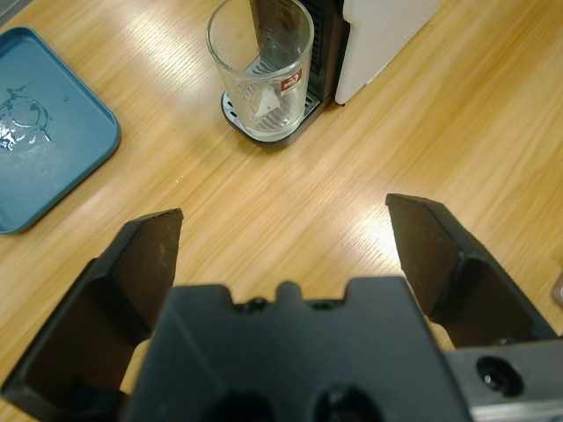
The actual distance between the spot at pixel (65, 371) and the spot at pixel (460, 16) is close to 0.459 m.
The camera is separated from the blue tray @ (43, 124) by 0.284 m.
The camera sees the spot at pixel (460, 16) at a depth of 0.305 m.
The spot at pixel (524, 122) and the blue tray @ (43, 124) sit about 0.528 m from each other.
The depth of the spot at pixel (524, 122) is 0.276 m.
